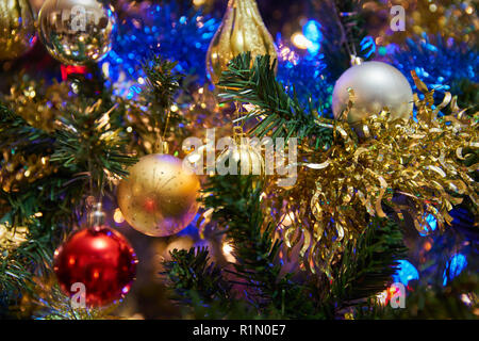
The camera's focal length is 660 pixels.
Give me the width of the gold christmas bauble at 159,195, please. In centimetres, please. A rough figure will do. approx. 6 centimetres
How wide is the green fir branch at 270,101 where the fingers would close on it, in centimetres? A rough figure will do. approx. 4 centimetres
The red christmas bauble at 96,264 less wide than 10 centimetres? yes
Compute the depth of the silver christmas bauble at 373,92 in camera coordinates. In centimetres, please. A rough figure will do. approx. 49 centimetres
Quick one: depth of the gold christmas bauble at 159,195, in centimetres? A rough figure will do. approx. 50 centimetres
